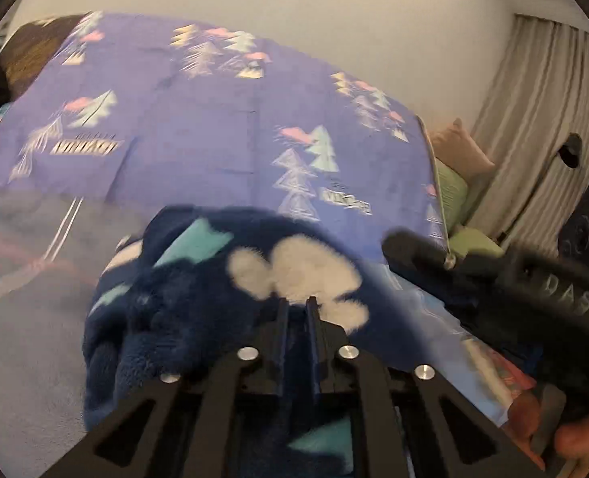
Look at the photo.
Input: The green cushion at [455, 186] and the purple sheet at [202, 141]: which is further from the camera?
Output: green cushion
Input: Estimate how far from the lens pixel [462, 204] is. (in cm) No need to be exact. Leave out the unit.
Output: 118
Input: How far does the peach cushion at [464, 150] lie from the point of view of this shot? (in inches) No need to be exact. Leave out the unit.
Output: 40
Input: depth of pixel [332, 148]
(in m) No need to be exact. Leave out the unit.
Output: 0.65
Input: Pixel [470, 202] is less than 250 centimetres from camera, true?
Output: yes
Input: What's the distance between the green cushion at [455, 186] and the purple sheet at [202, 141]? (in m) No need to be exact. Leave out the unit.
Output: 1.21
